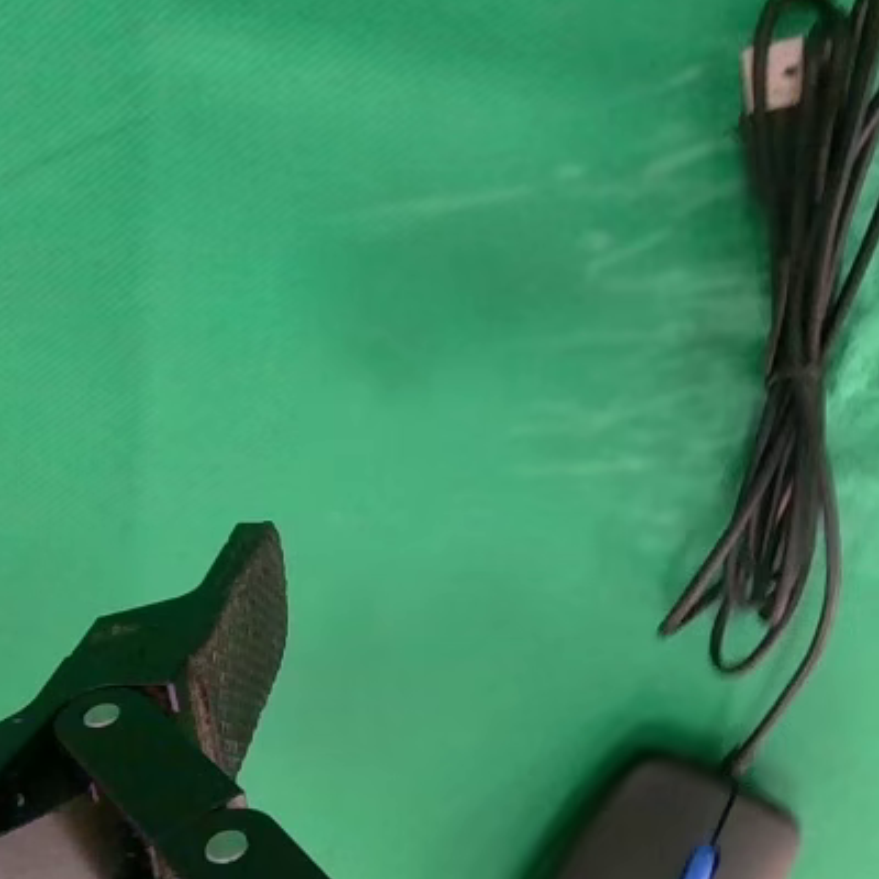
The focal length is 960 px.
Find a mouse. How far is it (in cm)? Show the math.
Location: (671, 855)
Opposite edges: (562, 855), (799, 841)
Size in the image = sqrt((799 - 562)^2 + (855 - 841)^2) = 237 px
Real size ≈ 6.5 cm
Depth = focal length * real size / size in the image = 960 * 6.5 / 237 = 26.3 cm
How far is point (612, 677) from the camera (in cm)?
25.0
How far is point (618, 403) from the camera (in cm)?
22.8
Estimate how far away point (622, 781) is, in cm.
25.4
